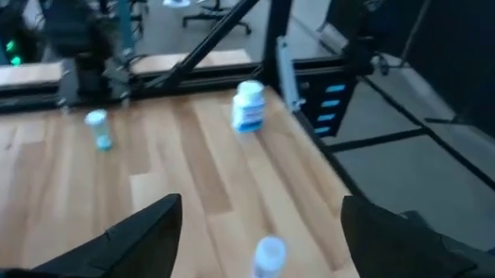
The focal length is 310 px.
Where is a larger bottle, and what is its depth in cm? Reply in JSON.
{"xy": [248, 108], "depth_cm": 52.1}
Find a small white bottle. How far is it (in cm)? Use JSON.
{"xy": [269, 258], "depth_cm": 31.8}
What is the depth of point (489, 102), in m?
2.04
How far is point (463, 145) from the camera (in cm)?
198.9
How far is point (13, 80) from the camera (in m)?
0.61
